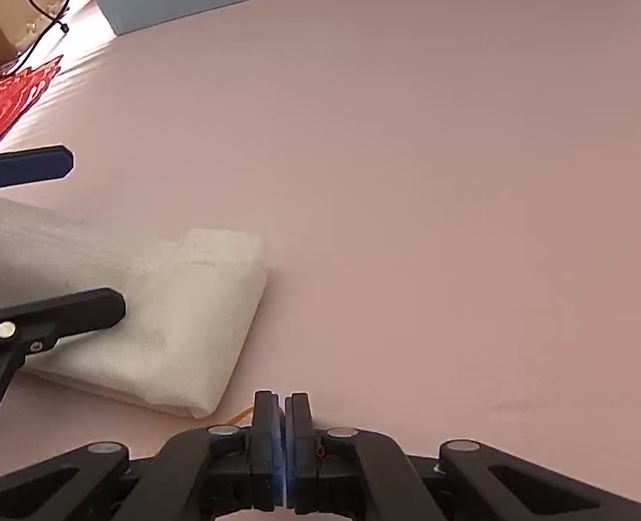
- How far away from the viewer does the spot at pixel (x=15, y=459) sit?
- 0.196 m
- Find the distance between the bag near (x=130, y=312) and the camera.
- 0.203 m
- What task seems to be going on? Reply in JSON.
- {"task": "handling a cream fabric item, possibly a cloth or bag"}
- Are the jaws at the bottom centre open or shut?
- Shut, or very nearly
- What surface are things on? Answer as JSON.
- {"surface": "plain pale pink tabletop or covering"}
